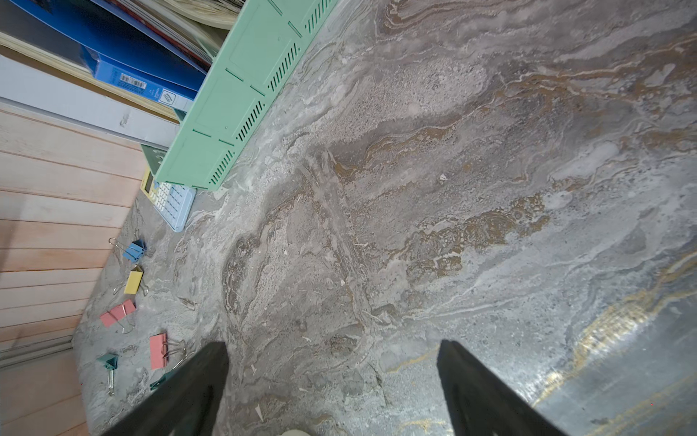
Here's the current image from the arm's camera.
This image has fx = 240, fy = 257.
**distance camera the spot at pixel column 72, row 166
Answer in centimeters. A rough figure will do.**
Around 47 cm

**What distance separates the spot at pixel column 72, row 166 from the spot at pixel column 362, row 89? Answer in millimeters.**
Around 579 mm

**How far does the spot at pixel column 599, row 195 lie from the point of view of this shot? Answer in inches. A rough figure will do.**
Around 7 in

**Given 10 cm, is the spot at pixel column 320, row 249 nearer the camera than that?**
No

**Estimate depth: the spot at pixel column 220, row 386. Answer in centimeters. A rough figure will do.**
Around 9 cm

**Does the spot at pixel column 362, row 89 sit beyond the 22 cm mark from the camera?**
Yes

